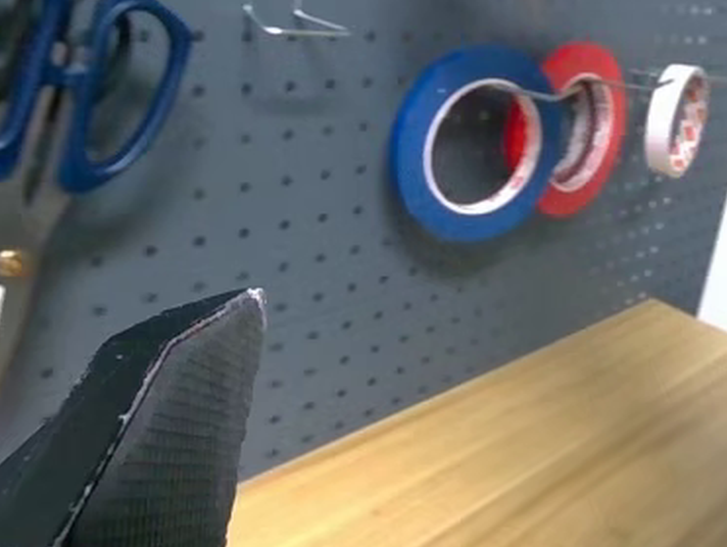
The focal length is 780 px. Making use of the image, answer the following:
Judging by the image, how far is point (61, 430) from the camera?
72 mm

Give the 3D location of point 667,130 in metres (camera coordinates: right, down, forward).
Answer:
(0.227, -0.108, 0.558)

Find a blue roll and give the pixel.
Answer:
[467,146]

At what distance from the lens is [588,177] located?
1.792 feet

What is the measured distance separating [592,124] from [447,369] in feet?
0.678

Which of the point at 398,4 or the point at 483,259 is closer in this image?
the point at 398,4

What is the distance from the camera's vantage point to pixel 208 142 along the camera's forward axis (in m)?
0.372

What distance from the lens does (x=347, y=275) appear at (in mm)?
477

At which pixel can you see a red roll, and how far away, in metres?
(588, 130), 0.533 metres

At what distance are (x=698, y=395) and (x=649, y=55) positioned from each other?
267mm

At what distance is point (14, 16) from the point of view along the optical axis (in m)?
0.284

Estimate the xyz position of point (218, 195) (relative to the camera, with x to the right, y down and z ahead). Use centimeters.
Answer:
(-7.0, -3.9, 38.9)

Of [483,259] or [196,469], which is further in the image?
[483,259]

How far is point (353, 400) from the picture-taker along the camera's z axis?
1.735ft

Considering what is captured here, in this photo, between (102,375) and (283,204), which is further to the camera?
(283,204)

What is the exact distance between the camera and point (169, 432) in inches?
3.02

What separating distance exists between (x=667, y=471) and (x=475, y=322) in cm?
17.0

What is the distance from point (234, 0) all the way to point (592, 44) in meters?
0.243

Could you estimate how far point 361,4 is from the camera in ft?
1.292
